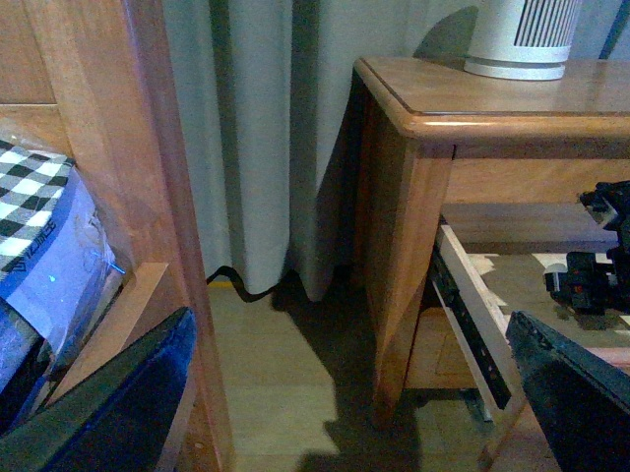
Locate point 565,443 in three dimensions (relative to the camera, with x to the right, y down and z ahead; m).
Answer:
(0.052, 0.042, 0.081)

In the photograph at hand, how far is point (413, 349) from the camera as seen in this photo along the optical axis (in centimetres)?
55.2

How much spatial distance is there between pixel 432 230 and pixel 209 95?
0.48 m

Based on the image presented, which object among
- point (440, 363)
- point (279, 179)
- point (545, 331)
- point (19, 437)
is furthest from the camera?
point (279, 179)

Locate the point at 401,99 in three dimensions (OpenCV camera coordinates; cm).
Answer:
(8.5, -14.0, 38.6)

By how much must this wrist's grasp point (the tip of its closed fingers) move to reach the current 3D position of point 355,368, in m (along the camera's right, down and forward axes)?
(0.070, 0.220, 0.646)

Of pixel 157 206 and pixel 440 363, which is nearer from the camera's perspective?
pixel 157 206

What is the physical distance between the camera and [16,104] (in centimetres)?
27.3

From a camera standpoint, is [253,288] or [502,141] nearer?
[502,141]

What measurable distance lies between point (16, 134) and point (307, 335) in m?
0.64

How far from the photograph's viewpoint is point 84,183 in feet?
0.97

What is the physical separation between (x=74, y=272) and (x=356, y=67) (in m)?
0.49

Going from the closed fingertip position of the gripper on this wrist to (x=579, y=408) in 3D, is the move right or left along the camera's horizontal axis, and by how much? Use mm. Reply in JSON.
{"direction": "right", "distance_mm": 44}

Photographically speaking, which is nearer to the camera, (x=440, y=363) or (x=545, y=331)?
(x=545, y=331)

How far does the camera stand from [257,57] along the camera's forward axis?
0.62 m

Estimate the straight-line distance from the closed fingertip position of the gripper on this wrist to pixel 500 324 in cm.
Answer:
24.5

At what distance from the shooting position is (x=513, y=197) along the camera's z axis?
38.6cm

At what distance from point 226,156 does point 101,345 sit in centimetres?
56.0

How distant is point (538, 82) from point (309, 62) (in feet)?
1.11

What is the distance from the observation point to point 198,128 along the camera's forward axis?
0.70 metres

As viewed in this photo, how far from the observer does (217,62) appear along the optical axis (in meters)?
0.66

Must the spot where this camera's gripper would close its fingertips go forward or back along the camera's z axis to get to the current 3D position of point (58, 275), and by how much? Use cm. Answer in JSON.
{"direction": "forward", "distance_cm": 13.2}

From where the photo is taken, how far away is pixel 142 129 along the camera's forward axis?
0.911 ft

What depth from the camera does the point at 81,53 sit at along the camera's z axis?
25.0 centimetres

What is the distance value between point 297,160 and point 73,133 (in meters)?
0.50

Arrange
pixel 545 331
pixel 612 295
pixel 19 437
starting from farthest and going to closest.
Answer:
pixel 612 295, pixel 545 331, pixel 19 437

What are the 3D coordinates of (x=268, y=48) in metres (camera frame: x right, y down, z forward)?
(-0.074, -0.306, 0.619)
